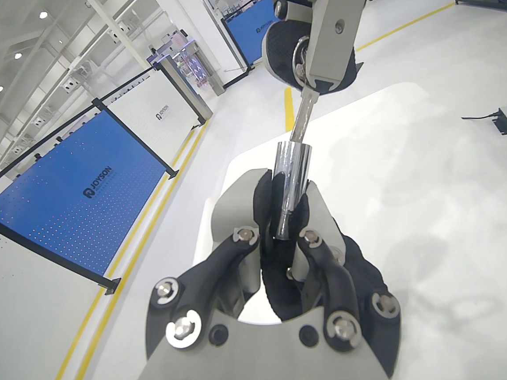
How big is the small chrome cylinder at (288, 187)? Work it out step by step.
True size ≈ 5.1 cm
Edge pixels: (282, 239), (295, 141)
Apparent size = sqrt((295 - 282)^2 + (239 - 141)^2) = 99 px
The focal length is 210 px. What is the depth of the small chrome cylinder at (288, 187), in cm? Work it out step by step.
Depth = focal length * true size / apparent size = 210 * 5.1 / 99 = 10.8 cm
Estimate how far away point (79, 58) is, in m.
4.341
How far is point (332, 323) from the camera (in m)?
0.059
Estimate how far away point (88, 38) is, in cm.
425.7
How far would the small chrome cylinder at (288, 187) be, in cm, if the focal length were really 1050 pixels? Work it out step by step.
Depth = focal length * true size / apparent size = 1050 * 5.1 / 99 = 54.1 cm
